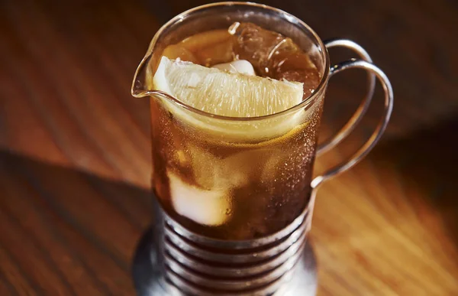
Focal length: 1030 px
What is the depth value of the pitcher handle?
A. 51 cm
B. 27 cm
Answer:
A.
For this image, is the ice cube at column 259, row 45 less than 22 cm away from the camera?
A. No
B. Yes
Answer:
A.
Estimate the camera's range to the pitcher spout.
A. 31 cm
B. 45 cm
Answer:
B.
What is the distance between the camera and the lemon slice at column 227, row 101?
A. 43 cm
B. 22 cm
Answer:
A.
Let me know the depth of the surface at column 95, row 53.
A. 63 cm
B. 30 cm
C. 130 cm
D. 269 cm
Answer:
A.
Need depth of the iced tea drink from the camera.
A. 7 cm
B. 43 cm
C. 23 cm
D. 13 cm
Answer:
B.
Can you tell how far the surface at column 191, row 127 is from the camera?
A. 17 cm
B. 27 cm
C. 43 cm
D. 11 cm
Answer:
C.
